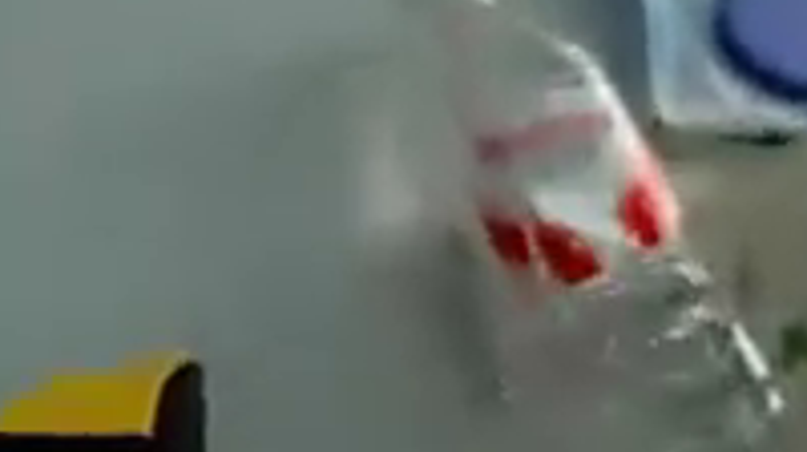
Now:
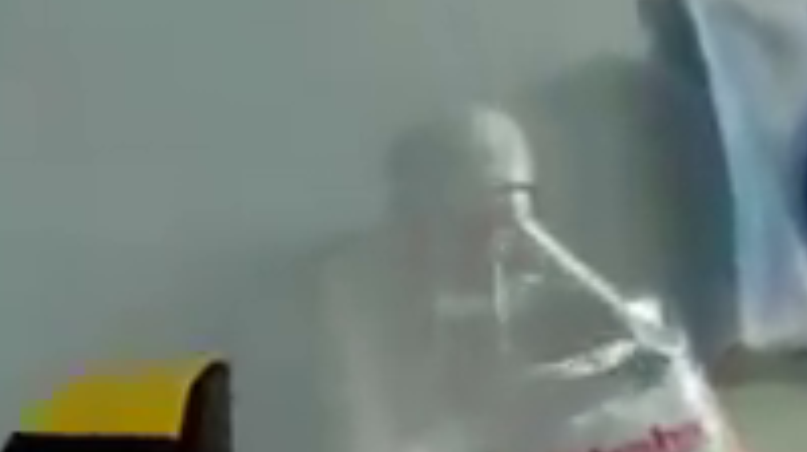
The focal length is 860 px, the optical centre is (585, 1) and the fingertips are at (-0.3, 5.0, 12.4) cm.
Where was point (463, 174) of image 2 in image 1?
out of view
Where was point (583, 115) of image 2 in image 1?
out of view
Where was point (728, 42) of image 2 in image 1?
out of view
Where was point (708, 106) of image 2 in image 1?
out of view
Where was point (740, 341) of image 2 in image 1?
[662, 122]
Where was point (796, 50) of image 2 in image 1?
out of view
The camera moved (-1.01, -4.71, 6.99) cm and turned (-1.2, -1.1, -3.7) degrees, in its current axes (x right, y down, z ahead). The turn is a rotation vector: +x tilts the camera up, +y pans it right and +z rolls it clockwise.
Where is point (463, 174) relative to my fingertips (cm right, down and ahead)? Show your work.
Same point in image 1: out of view, so can't triangulate
Depth by eye ≈ 16.3 cm
Right of the camera = (x - centre x) · depth / focal length = (463 - 585) · 16.3 / 860 = -2.3 cm
Down from the camera = (y - centre y) · depth / focal length = (174 - 1) · 16.3 / 860 = 3.3 cm
From the fingertips = (right, down, depth) - fingertips = (-2.3, 3.3, 16.3) - (-0.3, 5.0, 12.4) = (-2.0, -1.7, 3.9) cm
Is that point where the fingertips would close? no
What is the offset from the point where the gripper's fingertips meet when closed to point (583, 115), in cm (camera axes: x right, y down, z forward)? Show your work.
Same point in image 1: out of view, so can't triangulate
Depth by eye ≈ 23.5 cm
Right of the camera = (x - centre x) · depth / focal length = (583 - 585) · 23.5 / 860 = -0.1 cm
Down from the camera = (y - centre y) · depth / focal length = (115 - 1) · 23.5 / 860 = 3.1 cm
From the fingertips = (right, down, depth) - fingertips = (-0.1, 3.1, 23.5) - (-0.3, 5.0, 12.4) = (0.2, -1.9, 11.1) cm
Is that point where the fingertips would close? no
